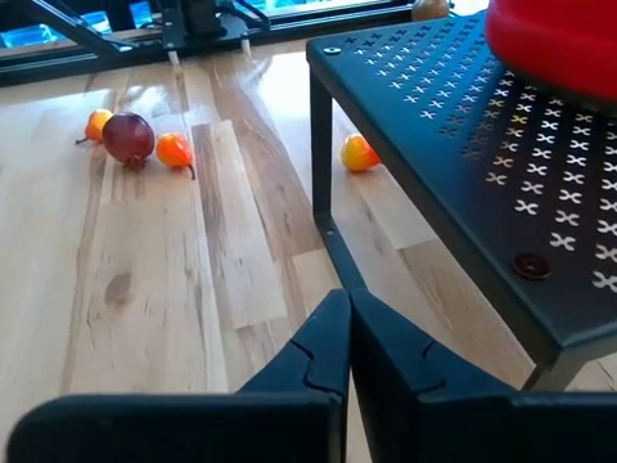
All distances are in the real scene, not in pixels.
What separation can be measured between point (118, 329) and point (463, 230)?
23.1 centimetres

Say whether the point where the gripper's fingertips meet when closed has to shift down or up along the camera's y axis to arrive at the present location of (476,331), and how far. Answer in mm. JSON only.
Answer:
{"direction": "down", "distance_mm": 41}

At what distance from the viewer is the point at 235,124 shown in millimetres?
462

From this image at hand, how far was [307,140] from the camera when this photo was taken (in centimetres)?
42.6

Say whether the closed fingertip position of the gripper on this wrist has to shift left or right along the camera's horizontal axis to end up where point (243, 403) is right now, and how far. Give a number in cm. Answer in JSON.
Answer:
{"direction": "left", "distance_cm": 1.7}

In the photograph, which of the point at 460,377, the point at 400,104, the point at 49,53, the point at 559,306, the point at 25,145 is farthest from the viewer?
the point at 49,53

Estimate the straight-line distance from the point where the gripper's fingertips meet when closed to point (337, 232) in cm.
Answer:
21.2

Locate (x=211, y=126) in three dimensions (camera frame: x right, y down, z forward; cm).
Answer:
(-10.7, -11.5, 46.3)

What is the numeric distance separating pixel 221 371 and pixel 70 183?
0.876 feet

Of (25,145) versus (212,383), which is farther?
(25,145)

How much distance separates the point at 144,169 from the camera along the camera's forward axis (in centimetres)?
40.7

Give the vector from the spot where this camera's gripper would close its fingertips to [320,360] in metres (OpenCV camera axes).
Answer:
(-0.010, 0.002, -0.041)

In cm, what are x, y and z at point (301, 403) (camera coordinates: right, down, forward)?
(-0.1, 1.4, 3.5)

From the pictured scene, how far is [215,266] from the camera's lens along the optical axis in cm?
30.5

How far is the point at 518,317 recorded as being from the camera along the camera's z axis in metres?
0.105

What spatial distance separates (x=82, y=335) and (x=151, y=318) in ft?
0.141

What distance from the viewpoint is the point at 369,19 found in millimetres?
673

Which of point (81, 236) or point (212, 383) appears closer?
point (212, 383)

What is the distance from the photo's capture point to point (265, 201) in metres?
0.358

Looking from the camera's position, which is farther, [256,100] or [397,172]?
[256,100]

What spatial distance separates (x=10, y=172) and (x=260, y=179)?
0.257 meters

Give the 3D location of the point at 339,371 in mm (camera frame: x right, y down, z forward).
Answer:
(5, 22, 64)

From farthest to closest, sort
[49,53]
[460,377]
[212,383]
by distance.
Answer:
[49,53]
[212,383]
[460,377]

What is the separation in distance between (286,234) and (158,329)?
114mm

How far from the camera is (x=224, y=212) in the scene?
35.0cm

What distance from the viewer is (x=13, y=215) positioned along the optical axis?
366 mm

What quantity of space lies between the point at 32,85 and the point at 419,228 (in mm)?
578
